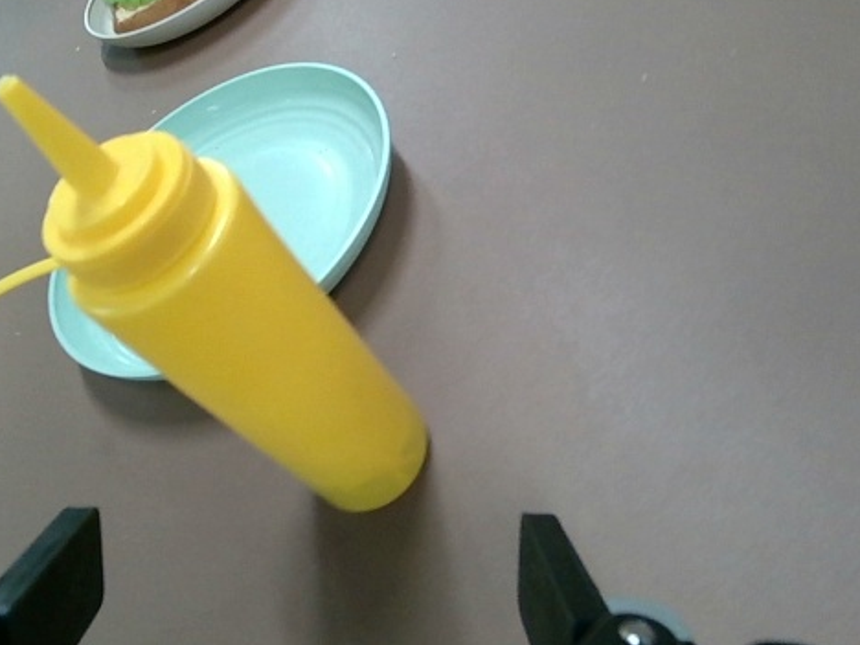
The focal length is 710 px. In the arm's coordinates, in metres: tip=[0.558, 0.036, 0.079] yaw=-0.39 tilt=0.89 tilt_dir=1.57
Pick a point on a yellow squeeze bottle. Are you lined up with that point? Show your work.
Yellow squeeze bottle: pixel (179, 265)
Where the gripper would land if lowered straight down: (436, 607)
Offset right in the picture ≈ -0.005 m
Offset up in the picture ≈ 0.039 m
Picture right, in the arm's axes = (cos(yaw), sin(yaw)) = (cos(-0.39), sin(-0.39)) = (0.925, -0.380)
Picture up, in the arm's axes = (-sin(yaw), cos(yaw)) = (0.380, 0.925)
Move = offset right × picture right + offset up × picture up = -0.005 × (0.925, -0.380) + 0.039 × (0.380, 0.925) = (0.010, 0.038) m
Target = tip + move = (0.558, 0.036) + (0.010, 0.038) = (0.568, 0.074) m
Length of the move = √(0.010² + 0.038²) = 0.039 m
Lined up (within 0.02 m)? 0.039 ≥ 0.02, so no
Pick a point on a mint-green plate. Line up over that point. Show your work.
Mint-green plate: pixel (300, 129)
Where the gripper would land if lowered straight down: (436, 607)
Offset right in the picture ≈ -0.058 m
Offset up in the picture ≈ 0.251 m
Picture right, in the arm's axes = (cos(yaw), sin(yaw)) = (cos(-0.39), sin(-0.39)) = (0.925, -0.380)
Picture up, in the arm's axes = (-sin(yaw), cos(yaw)) = (0.380, 0.925)
Move = offset right × picture right + offset up × picture up = -0.058 × (0.925, -0.380) + 0.251 × (0.380, 0.925) = (0.042, 0.254) m
Target = tip + move = (0.558, 0.036) + (0.042, 0.254) = (0.600, 0.290) m
Length of the move = √(0.042² + 0.254²) = 0.257 m
Lined up already (within 0.02 m)? 0.257 ≥ 0.02, so no
